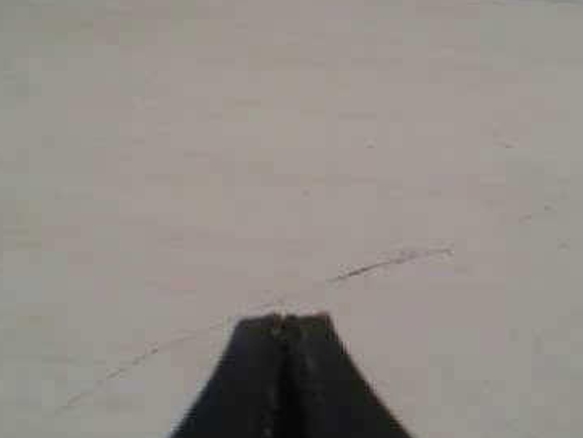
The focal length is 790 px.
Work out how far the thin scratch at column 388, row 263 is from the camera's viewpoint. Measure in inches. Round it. Looking through the camera, the thin scratch at column 388, row 263 is about 16 inches away.
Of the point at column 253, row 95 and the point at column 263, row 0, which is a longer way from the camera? For the point at column 253, row 95 versus the point at column 263, row 0, the deeper object is the point at column 263, row 0.
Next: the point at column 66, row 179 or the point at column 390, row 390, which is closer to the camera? For the point at column 66, row 179 versus the point at column 390, row 390, closer to the camera is the point at column 390, row 390.
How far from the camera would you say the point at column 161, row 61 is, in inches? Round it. The point at column 161, row 61 appears at a camera distance of 22 inches.
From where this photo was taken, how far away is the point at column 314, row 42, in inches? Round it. The depth at the point at column 314, row 42 is 23 inches.
